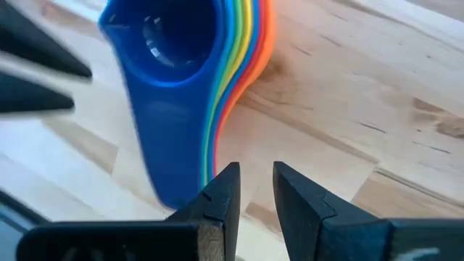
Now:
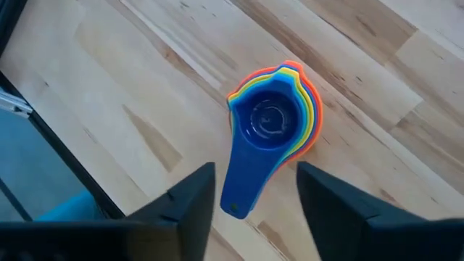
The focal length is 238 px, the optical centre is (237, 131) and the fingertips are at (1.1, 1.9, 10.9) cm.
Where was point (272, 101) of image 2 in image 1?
out of view
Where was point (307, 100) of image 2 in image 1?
out of view
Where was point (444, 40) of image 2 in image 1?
out of view
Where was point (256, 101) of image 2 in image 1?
[140, 2]
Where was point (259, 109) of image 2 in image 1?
[152, 17]
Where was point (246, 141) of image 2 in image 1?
[143, 79]
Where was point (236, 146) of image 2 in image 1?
[134, 94]
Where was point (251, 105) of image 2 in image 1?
[137, 12]
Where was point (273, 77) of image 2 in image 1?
out of view
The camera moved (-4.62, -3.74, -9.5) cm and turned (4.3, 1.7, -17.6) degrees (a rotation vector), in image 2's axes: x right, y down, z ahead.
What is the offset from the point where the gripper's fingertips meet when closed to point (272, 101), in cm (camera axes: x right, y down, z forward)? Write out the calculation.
In image 1: out of view, so can't triangulate
Depth by eye ≈ 20.9 cm
Right of the camera = (x - centre x) * depth / focal length = (272 - 237) * 20.9 / 238 = 3.1 cm
Down from the camera = (y - centre y) * depth / focal length = (101 - 131) * 20.9 / 238 = -2.6 cm
From the fingertips = (right, down, depth) - fingertips = (3.1, -2.6, 20.9) - (1.1, 1.9, 10.9) = (2.0, -4.5, 10.0) cm
Would the fingertips close on that exact spot? no
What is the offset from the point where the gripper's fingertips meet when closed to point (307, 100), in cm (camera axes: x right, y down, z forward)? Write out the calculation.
In image 1: out of view, so can't triangulate
Depth by eye ≈ 19.6 cm
Right of the camera = (x - centre x) * depth / focal length = (307 - 237) * 19.6 / 238 = 5.8 cm
Down from the camera = (y - centre y) * depth / focal length = (100 - 131) * 19.6 / 238 = -2.6 cm
From the fingertips = (right, down, depth) - fingertips = (5.8, -2.6, 19.6) - (1.1, 1.9, 10.9) = (4.7, -4.5, 8.7) cm
Would the fingertips close on that exact spot? no
